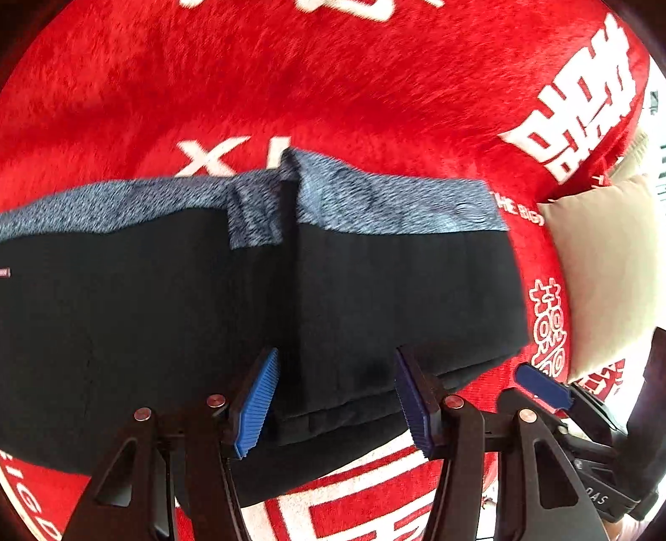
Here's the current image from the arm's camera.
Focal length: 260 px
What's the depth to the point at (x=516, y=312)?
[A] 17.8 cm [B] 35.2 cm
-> [A]
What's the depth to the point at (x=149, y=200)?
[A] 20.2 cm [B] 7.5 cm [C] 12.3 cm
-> [C]
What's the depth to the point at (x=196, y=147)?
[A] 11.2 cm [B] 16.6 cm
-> [B]
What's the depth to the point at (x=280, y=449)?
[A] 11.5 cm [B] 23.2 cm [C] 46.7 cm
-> [A]
